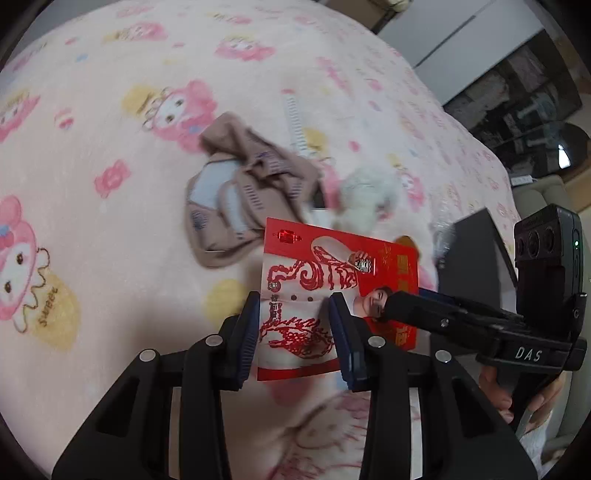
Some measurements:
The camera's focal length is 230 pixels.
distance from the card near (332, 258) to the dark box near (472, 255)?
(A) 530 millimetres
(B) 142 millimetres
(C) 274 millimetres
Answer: (C)
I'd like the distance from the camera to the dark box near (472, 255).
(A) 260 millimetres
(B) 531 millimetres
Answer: (A)
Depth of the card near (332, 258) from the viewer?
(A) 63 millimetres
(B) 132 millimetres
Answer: (B)
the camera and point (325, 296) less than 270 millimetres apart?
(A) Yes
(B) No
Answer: (A)
